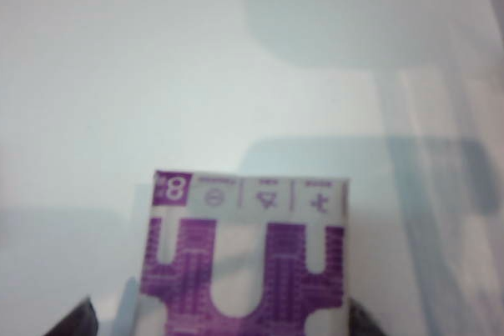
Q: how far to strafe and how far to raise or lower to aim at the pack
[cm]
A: right: 0.8 cm; up: 1.2 cm
